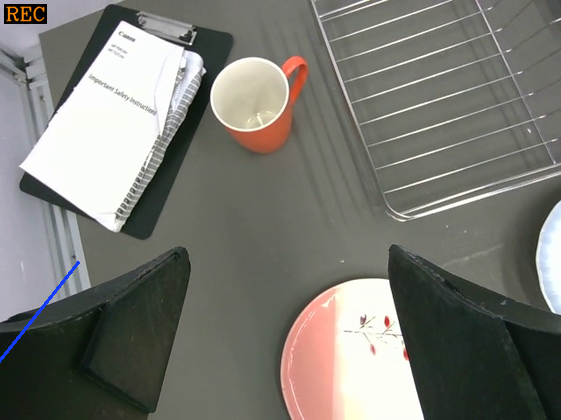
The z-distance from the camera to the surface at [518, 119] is 0.414 m.
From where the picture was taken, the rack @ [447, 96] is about 0.429 m away.
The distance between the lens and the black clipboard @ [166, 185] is 0.453 m.
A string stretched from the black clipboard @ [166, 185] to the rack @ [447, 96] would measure 0.379 m.
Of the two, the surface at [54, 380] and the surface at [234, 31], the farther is the surface at [234, 31].
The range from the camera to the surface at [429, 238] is 0.402 m.
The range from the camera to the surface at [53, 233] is 0.490 m.
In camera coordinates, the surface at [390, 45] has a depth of 0.451 m.
